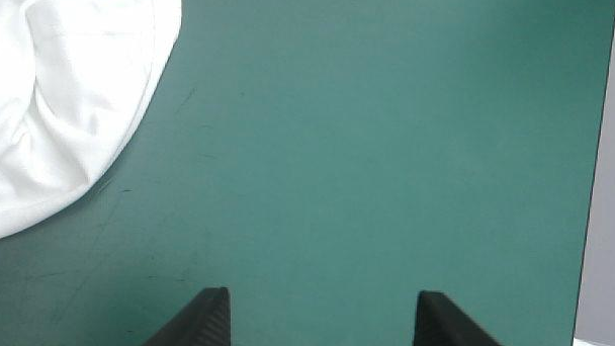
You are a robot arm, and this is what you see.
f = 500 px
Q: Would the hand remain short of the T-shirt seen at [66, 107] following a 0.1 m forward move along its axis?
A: Yes
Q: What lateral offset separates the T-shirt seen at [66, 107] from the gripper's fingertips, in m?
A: left: 0.165
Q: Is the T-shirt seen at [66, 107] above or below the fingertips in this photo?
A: Above
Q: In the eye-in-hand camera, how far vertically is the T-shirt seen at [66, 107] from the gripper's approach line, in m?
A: up: 0.010
